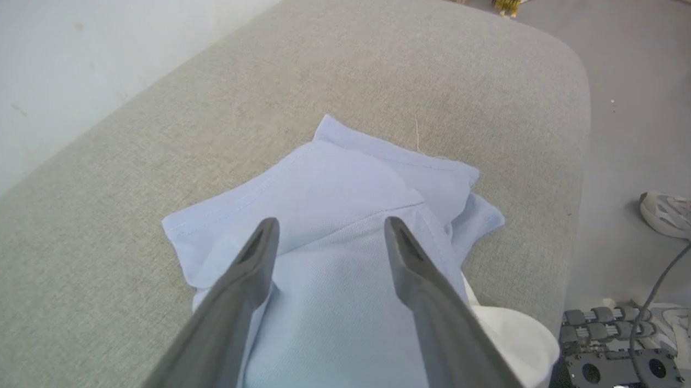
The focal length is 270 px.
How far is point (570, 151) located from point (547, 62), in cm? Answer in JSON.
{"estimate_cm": 15.9}

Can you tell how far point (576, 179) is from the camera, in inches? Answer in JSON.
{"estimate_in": 10.6}

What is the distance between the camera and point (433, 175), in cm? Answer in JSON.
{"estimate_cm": 23.2}

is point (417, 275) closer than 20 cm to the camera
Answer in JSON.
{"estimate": true}

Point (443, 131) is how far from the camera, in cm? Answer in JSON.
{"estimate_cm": 27.8}

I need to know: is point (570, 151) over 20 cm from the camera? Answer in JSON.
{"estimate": true}

